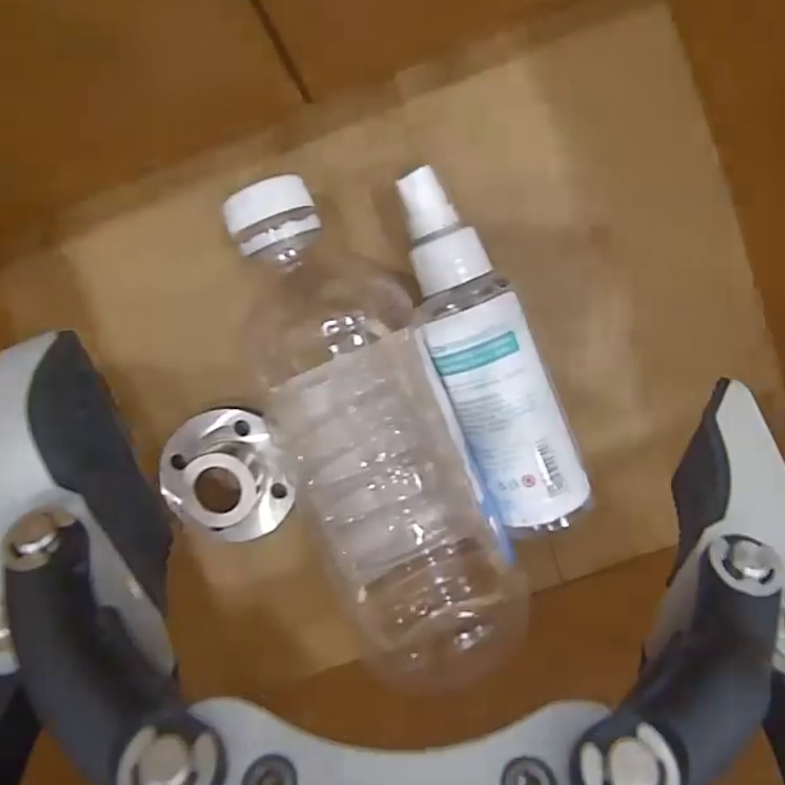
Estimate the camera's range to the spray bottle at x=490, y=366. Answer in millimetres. 195 millimetres
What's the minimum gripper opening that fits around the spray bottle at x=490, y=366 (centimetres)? 3.3 centimetres
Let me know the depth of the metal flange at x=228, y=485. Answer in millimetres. 235 millimetres
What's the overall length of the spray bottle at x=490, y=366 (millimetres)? 127 millimetres
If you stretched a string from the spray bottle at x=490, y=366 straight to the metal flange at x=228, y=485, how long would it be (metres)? 0.113 metres
